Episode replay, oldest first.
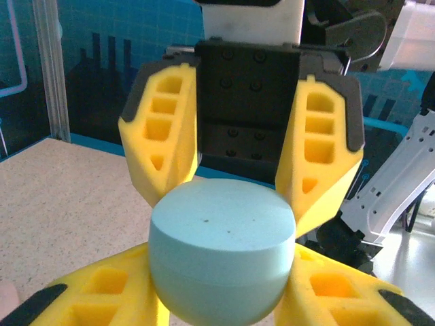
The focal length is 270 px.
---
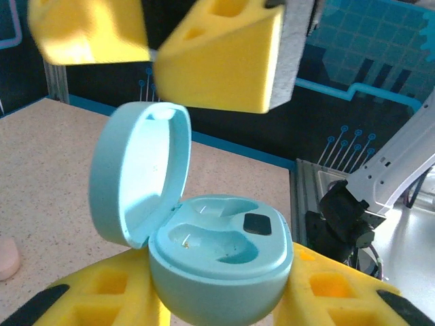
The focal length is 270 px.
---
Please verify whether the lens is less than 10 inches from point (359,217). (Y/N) N.
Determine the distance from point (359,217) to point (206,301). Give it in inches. 15.5
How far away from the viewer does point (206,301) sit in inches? 2.3
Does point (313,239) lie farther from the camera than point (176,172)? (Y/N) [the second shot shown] Y.
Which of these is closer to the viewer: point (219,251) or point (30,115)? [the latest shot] point (219,251)
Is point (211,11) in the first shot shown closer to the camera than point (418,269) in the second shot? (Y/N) Y.
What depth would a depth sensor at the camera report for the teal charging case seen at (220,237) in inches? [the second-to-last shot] 2.5
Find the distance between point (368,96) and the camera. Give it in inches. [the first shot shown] 24.4
